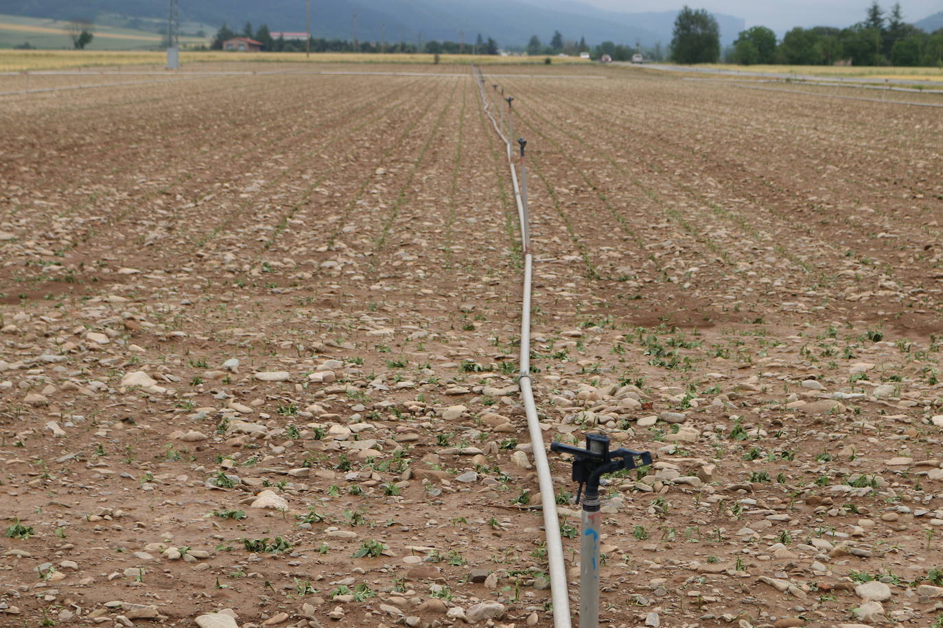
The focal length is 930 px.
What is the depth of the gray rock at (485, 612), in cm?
516.4
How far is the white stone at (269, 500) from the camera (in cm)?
646.5
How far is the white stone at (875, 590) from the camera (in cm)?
531.2
